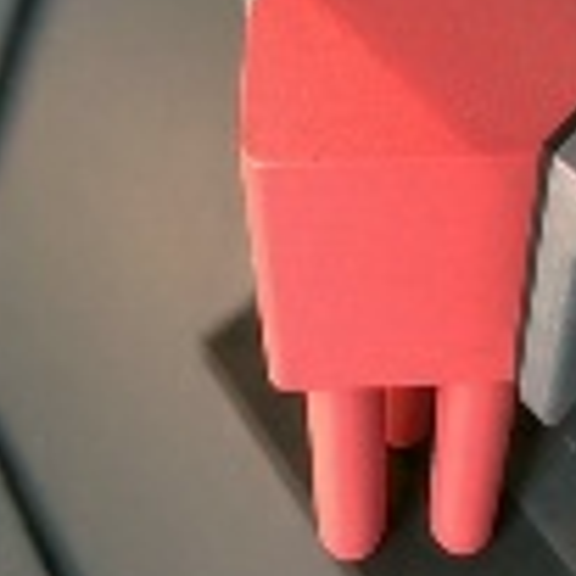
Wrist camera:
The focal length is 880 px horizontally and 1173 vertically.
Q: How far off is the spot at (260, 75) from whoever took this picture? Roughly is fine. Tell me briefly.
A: Roughly 13 centimetres.
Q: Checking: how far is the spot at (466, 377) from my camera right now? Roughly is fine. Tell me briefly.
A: Depth: 15 centimetres.
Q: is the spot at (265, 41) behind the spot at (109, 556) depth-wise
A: no
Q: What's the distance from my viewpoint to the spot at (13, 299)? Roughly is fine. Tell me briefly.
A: About 35 centimetres.
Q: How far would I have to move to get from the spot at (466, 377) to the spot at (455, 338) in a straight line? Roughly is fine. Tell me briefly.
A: Around 1 centimetre.
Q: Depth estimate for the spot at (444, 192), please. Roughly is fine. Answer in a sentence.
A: I'd say 12 centimetres.
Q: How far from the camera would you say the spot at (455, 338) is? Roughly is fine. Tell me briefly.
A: Roughly 14 centimetres.
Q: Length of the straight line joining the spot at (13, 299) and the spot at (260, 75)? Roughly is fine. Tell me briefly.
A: 25 centimetres
